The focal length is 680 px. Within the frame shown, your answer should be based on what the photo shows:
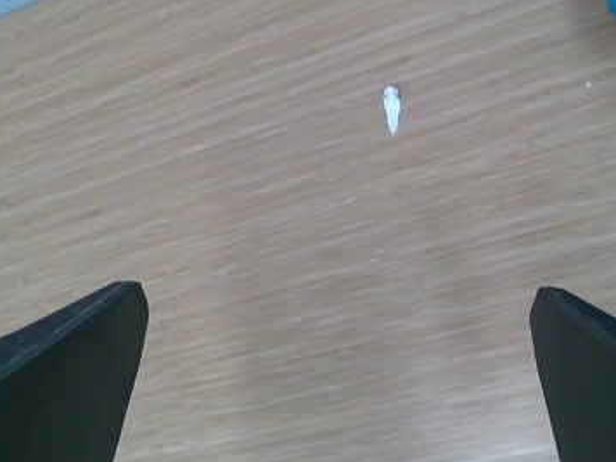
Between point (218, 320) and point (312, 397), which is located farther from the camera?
point (218, 320)

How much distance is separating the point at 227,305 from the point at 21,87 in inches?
10.23

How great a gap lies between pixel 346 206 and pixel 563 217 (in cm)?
12.9

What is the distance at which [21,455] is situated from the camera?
0.323 feet

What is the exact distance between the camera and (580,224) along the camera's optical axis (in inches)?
14.42

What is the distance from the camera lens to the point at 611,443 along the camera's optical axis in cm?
10.4

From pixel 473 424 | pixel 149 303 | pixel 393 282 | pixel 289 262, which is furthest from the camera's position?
pixel 149 303

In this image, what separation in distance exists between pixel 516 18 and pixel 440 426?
245 mm

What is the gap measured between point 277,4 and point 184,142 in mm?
116

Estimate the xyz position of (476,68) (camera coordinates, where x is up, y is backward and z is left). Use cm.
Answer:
(9.9, -40.5, -10.3)

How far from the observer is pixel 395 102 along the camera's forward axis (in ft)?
1.382

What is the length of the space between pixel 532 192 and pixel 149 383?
0.887ft

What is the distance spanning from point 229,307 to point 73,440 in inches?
12.74

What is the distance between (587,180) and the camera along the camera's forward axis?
0.369 meters

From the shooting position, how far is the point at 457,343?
14.96 inches

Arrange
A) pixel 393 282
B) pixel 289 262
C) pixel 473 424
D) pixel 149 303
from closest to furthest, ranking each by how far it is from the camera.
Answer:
pixel 473 424
pixel 393 282
pixel 289 262
pixel 149 303

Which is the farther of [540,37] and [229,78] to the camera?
[229,78]

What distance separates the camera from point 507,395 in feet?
1.196

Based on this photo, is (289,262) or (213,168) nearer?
(289,262)

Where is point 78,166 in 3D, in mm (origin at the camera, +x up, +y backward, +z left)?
(47, -508, 169)

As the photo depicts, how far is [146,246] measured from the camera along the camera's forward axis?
1.548 feet

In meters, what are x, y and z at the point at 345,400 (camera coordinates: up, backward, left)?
(-0.099, -0.399, -0.022)

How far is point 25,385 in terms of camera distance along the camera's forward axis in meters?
0.099
